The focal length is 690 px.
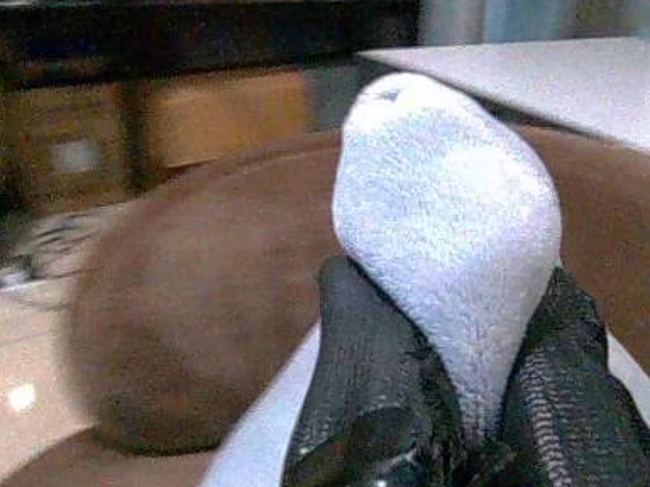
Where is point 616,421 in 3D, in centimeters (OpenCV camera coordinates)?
(2.6, 1.6, 5.8)

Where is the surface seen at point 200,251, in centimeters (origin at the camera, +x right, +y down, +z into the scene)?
(-12.8, 0.7, 73.6)

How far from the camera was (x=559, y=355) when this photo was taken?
64 mm

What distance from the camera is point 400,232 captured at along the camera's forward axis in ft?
0.236

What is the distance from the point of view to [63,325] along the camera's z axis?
76.3cm

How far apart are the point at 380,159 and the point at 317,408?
29mm

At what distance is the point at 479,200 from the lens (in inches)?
2.72

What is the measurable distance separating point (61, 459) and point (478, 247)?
801 mm

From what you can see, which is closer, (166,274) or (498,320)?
(498,320)

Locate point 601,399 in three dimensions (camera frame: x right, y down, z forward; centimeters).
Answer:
(2.5, 1.4, 6.0)

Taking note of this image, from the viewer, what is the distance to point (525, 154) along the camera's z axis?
0.252 ft

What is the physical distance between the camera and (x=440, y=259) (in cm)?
6.9

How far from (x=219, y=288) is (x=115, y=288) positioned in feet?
0.338

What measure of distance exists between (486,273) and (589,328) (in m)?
0.013

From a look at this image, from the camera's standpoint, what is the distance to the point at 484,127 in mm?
75

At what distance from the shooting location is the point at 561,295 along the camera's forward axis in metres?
0.072

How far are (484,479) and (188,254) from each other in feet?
2.268

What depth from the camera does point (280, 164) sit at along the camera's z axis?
2.509ft

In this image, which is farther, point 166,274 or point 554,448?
point 166,274
